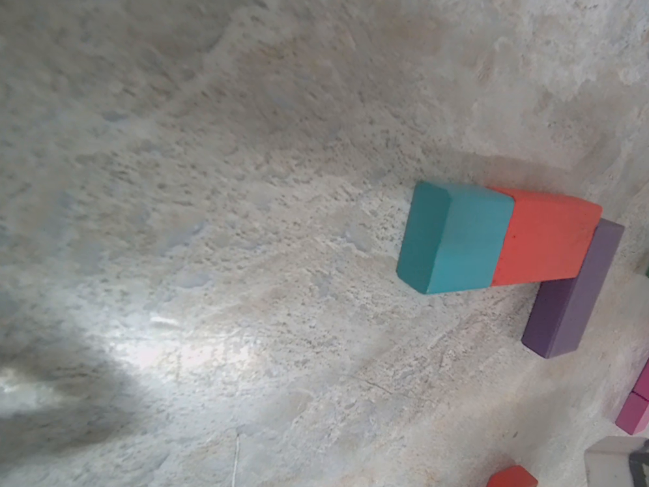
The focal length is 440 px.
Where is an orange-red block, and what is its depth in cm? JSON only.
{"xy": [547, 241], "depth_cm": 15.6}
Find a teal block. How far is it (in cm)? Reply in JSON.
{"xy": [453, 236], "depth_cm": 12.6}
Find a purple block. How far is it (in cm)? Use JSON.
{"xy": [575, 298], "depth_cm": 18.9}
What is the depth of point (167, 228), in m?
0.091
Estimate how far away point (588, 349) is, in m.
0.261
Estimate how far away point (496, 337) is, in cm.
19.0
